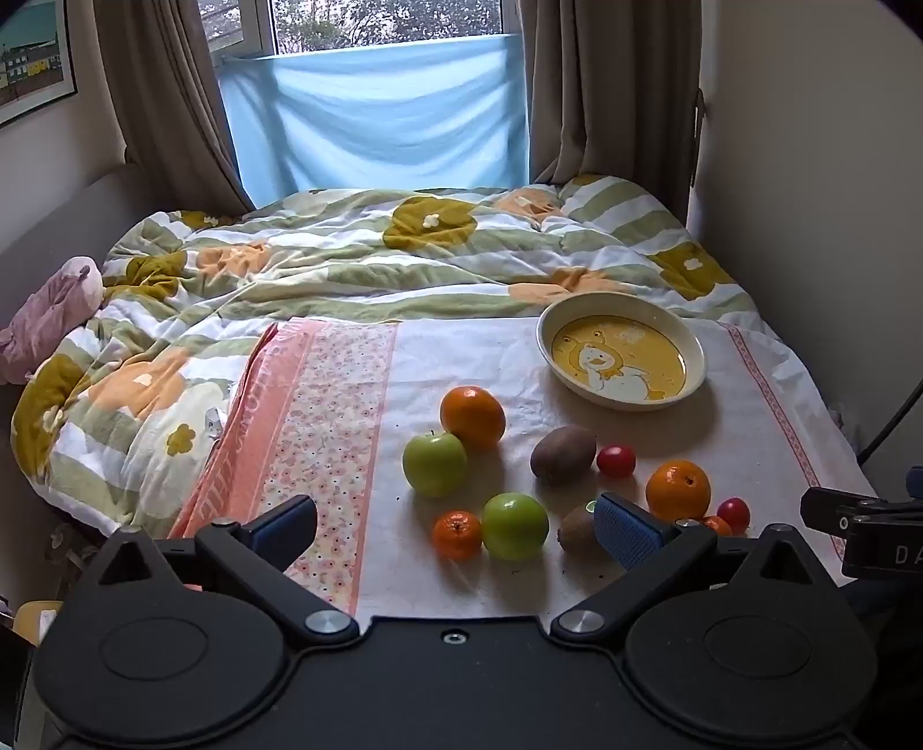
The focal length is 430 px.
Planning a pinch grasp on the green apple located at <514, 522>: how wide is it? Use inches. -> 1.9 inches.
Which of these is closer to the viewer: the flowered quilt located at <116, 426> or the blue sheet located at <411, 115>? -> The flowered quilt.
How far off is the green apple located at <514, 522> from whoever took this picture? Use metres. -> 0.296 metres.
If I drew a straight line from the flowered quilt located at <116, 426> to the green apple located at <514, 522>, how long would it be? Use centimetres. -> 81.1 centimetres.
